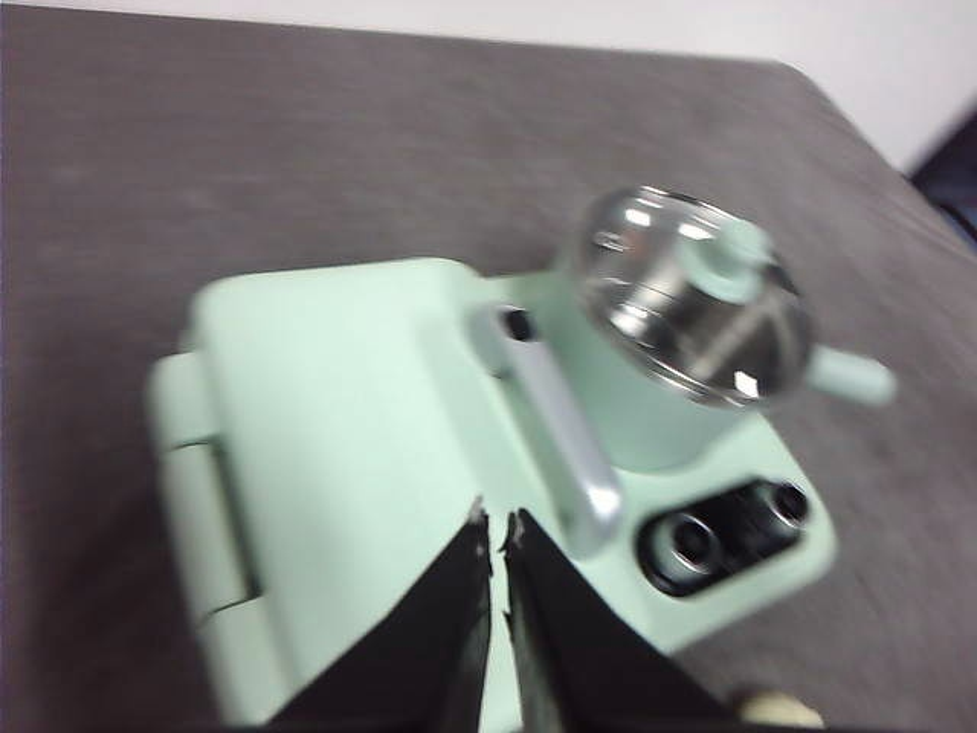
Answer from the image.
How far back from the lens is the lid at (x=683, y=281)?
40.0 centimeters.
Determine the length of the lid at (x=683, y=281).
14.5 centimeters.
